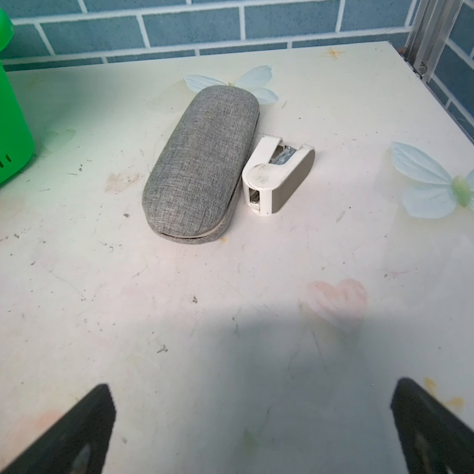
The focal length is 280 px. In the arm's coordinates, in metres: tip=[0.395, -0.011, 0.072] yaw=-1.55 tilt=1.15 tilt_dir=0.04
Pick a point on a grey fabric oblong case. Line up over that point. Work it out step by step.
Grey fabric oblong case: at (200, 164)
Going straight down, the gripper lands at: (252, 421)
Offset right in the picture: about -0.035 m
Offset up in the picture: about 0.137 m
Picture right, in the arm's axes = (cos(yaw), sin(yaw)) = (cos(-1.55), sin(-1.55)) = (0.021, -1.000)
Picture up, in the arm's axes = (-sin(yaw), cos(yaw)) = (1.000, 0.021)
Move = offset right * picture right + offset up * picture up = -0.035 * (0.021, -1.000) + 0.137 * (1.000, 0.021) = (0.136, 0.038) m
Goal = tip + move = (0.395, -0.011) + (0.136, 0.038) = (0.531, 0.027) m
Distance to move = sqrt(0.136^2 + 0.038^2) = 0.141 m
Lined up before the move (within 0.02 m)? 0.141 >= 0.02, so no
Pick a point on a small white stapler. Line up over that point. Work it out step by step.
Small white stapler: at (277, 173)
Going straight down, the gripper lands at: (252, 421)
Offset right in the picture: about 0.019 m
Offset up in the picture: about 0.136 m
Picture right, in the arm's axes = (cos(yaw), sin(yaw)) = (cos(-1.55), sin(-1.55)) = (0.021, -1.000)
Picture up, in the arm's axes = (-sin(yaw), cos(yaw)) = (1.000, 0.021)
Move = offset right * picture right + offset up * picture up = 0.019 * (0.021, -1.000) + 0.136 * (1.000, 0.021) = (0.136, -0.016) m
Goal = tip + move = (0.395, -0.011) + (0.136, -0.016) = (0.531, -0.027) m
Distance to move = sqrt(0.136^2 + (-0.016)^2) = 0.137 m
Lined up before the move (within 0.02 m)? 0.137 >= 0.02, so no
